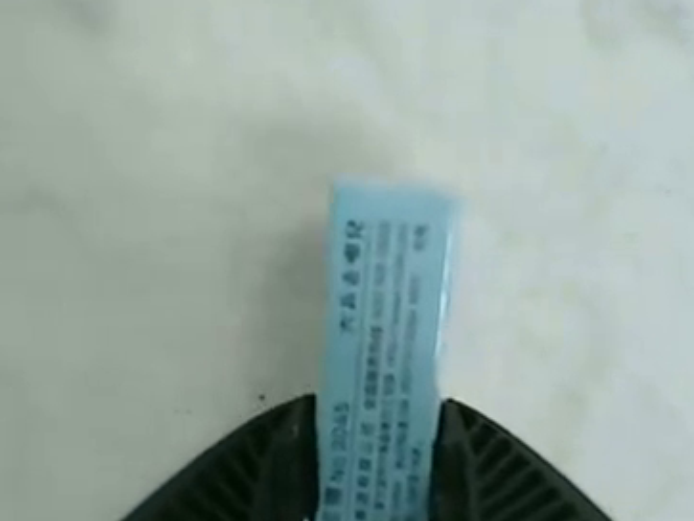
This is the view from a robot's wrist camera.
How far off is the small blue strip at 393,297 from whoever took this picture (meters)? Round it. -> The depth is 0.12 m.
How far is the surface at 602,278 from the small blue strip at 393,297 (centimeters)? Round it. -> roughly 4 cm
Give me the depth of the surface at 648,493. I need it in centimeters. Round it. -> It's about 13 cm away.
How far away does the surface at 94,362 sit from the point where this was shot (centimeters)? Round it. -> Estimated at 14 cm.
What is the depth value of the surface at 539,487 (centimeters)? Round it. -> I'd say 11 cm.
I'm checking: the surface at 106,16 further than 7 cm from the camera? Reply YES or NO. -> YES
